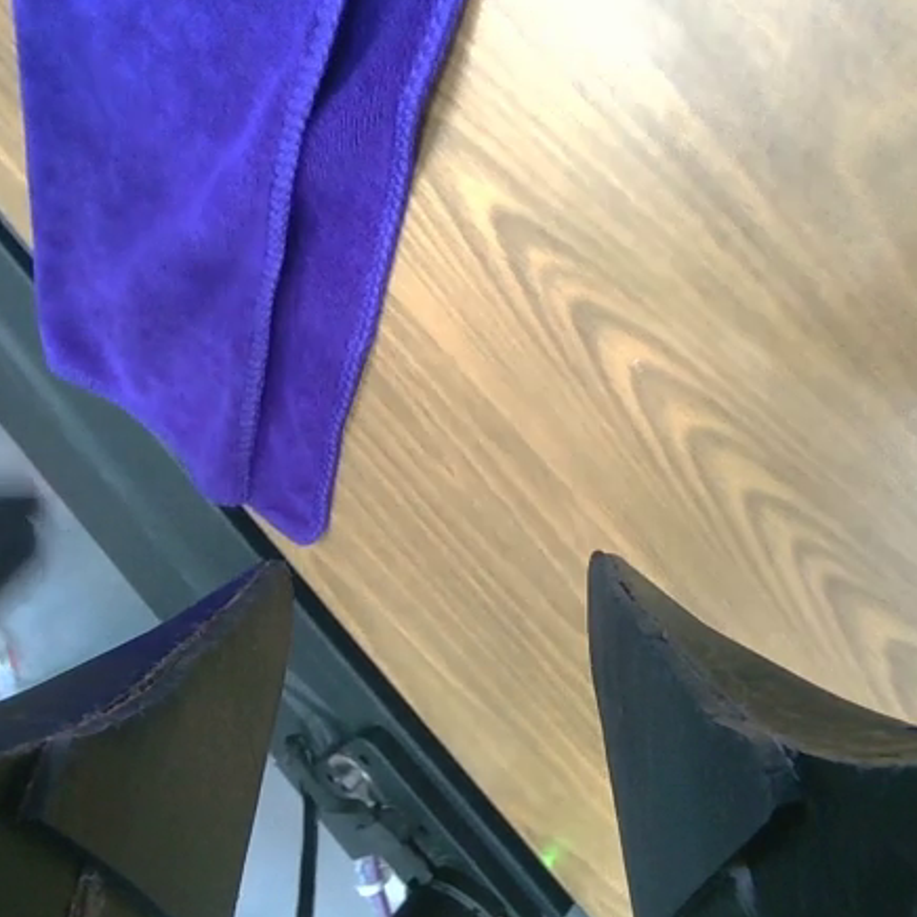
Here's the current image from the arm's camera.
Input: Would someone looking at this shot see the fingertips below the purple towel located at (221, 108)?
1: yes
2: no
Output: 1: yes
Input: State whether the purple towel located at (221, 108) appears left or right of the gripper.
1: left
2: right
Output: 1: left
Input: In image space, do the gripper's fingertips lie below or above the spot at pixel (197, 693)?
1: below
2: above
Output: 2: above
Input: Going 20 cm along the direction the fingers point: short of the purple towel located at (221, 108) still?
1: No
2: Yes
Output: 1: No
